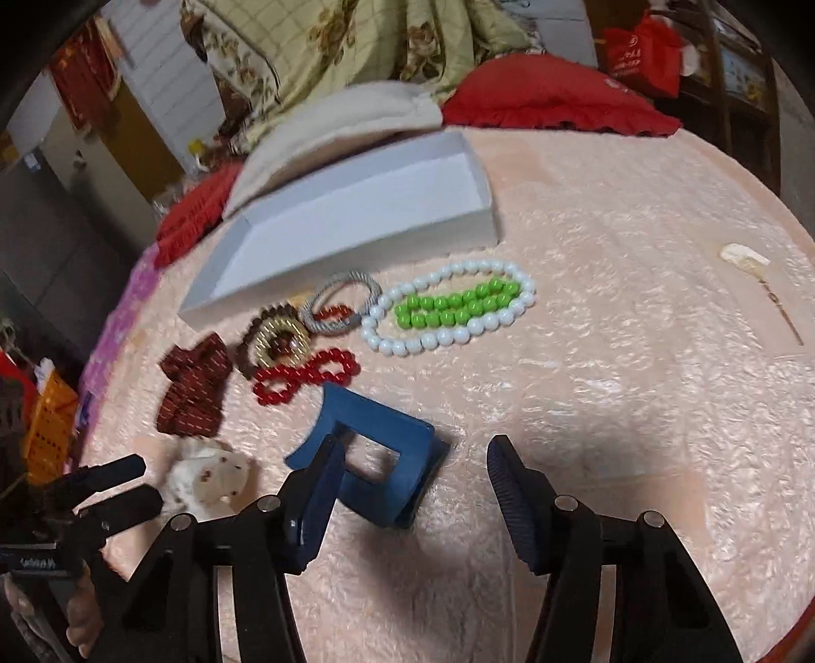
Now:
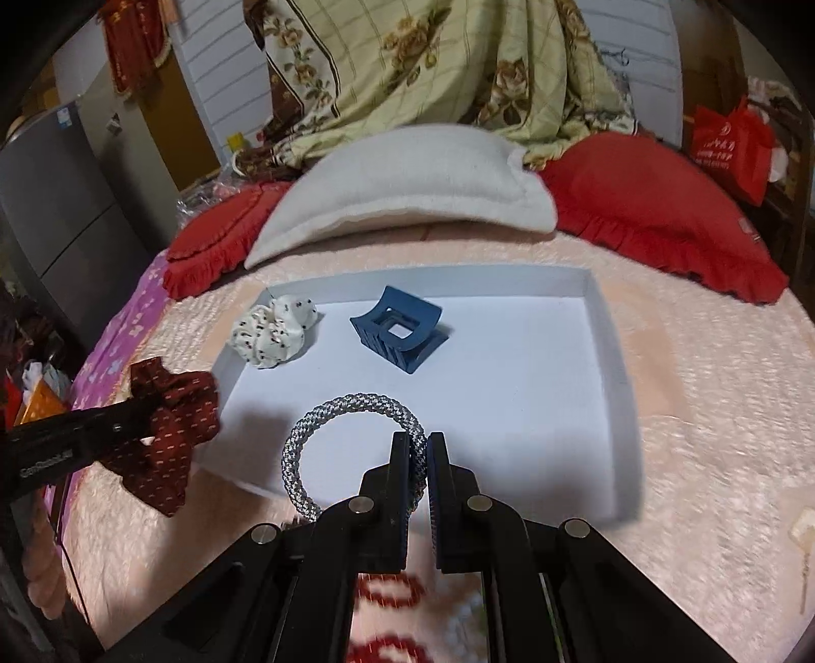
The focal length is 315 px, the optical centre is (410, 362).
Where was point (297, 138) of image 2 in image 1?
[250, 128]
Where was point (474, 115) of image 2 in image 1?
[397, 77]
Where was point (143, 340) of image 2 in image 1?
[143, 307]
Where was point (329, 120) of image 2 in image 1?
[274, 109]
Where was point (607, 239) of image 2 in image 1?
[490, 121]
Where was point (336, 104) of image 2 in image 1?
[278, 94]
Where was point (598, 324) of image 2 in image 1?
[469, 156]
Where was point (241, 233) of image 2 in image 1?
[217, 197]
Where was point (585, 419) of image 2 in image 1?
[460, 200]
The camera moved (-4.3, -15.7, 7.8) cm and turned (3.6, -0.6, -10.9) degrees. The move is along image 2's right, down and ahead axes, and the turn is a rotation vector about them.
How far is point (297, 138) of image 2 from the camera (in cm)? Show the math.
In image 1: (250, 128)
Lens distortion: too large to triangulate
Depth by eye ≈ 68.7 cm
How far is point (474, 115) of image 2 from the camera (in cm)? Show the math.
In image 1: (397, 77)
Lens distortion: too large to triangulate
Depth by eye ≈ 63.1 cm
